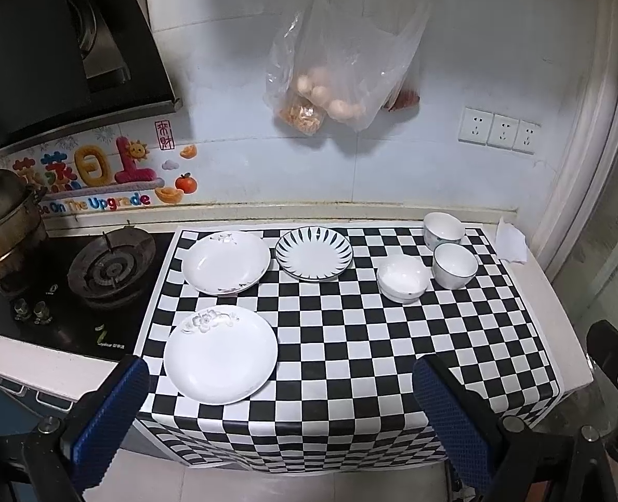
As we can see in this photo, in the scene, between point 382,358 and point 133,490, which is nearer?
point 382,358

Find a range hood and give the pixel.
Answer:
(17, 40)

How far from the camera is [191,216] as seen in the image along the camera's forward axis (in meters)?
0.854

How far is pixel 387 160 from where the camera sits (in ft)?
2.465

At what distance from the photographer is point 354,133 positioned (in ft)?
2.318

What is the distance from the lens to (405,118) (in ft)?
2.206

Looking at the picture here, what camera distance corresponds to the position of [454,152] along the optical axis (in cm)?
72.4

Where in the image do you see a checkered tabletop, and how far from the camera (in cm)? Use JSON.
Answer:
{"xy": [330, 352], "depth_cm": 56.2}

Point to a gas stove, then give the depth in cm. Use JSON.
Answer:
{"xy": [106, 271], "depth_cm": 67.4}

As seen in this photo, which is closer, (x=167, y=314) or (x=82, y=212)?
(x=167, y=314)

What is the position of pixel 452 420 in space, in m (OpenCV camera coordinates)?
(0.048, 0.054, 0.085)

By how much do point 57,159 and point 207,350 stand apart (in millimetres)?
736

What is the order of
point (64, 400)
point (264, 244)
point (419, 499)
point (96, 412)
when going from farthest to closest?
1. point (419, 499)
2. point (264, 244)
3. point (64, 400)
4. point (96, 412)

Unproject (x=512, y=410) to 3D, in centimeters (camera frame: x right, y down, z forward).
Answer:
(39.0, 29.0, 45.0)

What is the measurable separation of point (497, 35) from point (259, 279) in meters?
0.790

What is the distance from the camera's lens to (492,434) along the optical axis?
2.65 inches

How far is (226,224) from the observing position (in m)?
0.849

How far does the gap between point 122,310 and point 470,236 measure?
90.5cm

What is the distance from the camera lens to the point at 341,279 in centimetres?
69.8

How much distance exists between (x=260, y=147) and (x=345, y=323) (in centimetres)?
45.1
